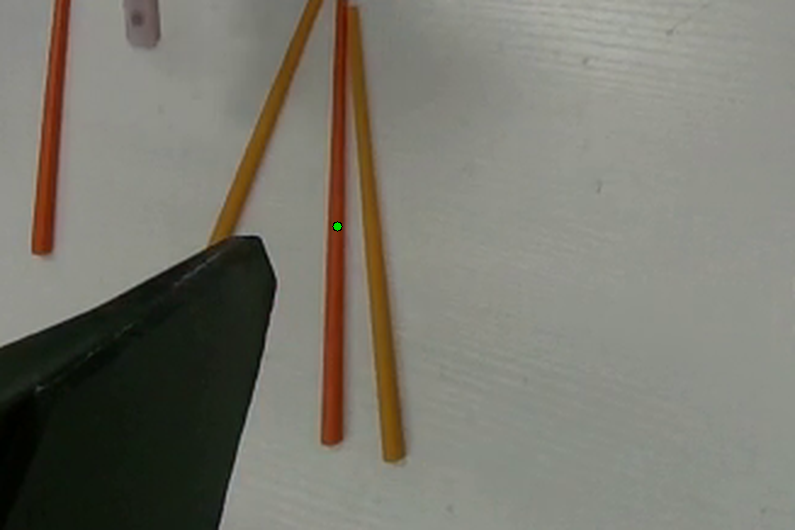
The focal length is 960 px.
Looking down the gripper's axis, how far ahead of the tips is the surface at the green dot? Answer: 14.5 centimeters
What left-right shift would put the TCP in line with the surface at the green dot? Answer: 8.0 centimeters left
